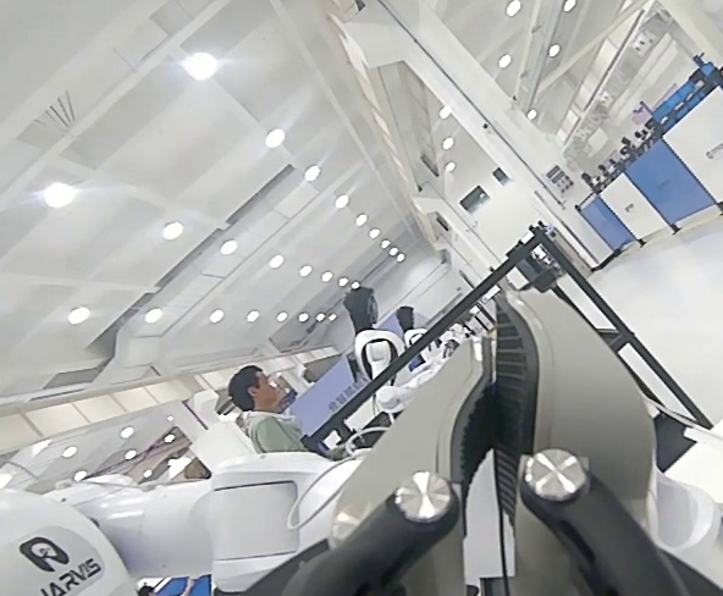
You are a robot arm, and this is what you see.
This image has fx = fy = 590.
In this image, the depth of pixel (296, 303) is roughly 7.17m.
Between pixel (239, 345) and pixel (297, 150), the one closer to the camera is pixel (297, 150).
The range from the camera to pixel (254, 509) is 0.50m.
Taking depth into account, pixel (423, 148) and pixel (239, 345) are 3.18m apart.
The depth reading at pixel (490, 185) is 6.25m.
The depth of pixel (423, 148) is 6.70m.
